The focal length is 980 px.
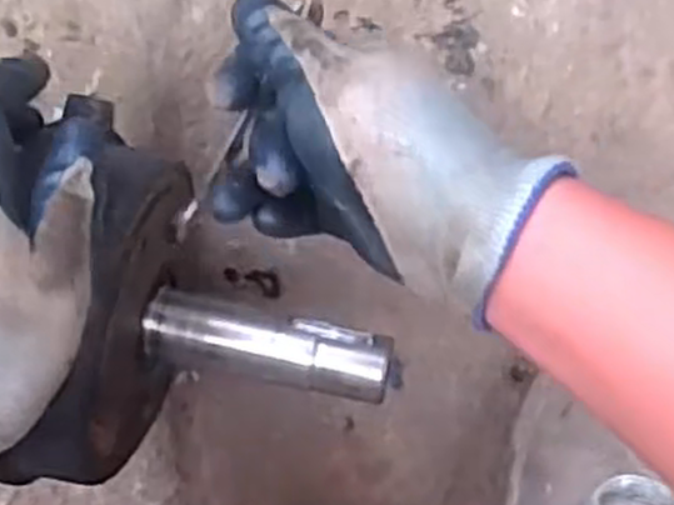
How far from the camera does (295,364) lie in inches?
16.82

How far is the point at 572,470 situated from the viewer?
531 mm

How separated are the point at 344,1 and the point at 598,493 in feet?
0.951

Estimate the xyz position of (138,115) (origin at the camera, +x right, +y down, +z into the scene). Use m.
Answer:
(-0.108, -0.075, 0.522)

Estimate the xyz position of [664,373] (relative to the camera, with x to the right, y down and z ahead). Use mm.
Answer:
(103, 37, 319)

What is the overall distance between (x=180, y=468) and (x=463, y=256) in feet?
0.917

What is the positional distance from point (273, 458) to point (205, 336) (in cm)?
16.7

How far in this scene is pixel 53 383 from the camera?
34.4 centimetres

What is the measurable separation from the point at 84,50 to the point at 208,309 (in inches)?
6.75

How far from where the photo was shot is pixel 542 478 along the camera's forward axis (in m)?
0.541

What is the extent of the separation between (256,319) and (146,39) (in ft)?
0.584

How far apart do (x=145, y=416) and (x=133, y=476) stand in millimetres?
120

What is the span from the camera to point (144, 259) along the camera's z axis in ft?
1.359

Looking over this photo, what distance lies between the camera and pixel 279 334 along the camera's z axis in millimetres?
431

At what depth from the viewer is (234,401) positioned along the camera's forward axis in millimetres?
567

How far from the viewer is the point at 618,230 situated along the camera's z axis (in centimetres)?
32.3

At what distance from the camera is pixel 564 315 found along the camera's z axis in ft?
1.105

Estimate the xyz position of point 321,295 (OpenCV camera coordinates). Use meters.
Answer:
(-0.009, 0.023, 0.554)
